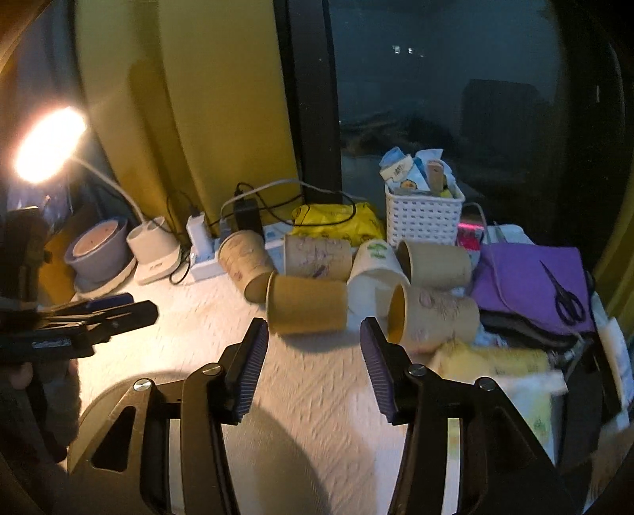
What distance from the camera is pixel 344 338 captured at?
256 mm

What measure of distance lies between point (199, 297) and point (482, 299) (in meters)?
0.375

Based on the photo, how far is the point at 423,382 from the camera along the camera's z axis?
6.9cm

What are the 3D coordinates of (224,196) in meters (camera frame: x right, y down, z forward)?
(-0.144, -0.104, 0.368)

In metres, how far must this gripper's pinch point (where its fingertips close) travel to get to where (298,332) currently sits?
0.127

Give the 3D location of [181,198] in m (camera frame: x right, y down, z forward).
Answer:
(-0.229, -0.107, 0.370)

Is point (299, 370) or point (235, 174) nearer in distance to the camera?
point (299, 370)

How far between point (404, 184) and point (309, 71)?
22.6cm

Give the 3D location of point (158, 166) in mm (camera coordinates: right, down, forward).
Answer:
(-254, -155, 322)

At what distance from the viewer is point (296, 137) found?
349 millimetres

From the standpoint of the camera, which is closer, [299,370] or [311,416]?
[311,416]

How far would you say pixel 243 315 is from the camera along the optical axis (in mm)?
298

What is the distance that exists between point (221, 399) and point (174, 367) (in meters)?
0.228

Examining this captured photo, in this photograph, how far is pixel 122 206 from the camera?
1.215ft

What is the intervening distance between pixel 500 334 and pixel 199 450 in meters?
0.298

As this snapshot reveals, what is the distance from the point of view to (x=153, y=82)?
0.233m

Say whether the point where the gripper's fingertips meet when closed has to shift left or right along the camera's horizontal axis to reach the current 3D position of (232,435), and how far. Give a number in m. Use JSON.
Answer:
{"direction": "left", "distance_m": 0.075}

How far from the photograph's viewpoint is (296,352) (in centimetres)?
24.8

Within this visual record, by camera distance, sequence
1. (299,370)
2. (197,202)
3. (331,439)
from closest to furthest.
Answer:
(331,439), (299,370), (197,202)

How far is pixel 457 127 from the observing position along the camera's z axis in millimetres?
363

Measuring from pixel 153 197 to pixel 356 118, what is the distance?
14.58 inches

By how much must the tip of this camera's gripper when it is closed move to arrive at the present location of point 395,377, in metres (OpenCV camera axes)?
(0.028, 0.005, -0.054)

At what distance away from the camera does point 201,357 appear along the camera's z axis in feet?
0.815

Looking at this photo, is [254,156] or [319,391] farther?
[254,156]

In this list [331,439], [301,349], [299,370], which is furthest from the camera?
[301,349]

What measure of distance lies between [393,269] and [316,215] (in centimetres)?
14.8

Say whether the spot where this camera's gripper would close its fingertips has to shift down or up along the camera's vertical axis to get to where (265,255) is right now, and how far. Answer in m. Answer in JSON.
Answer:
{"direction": "up", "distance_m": 0.042}
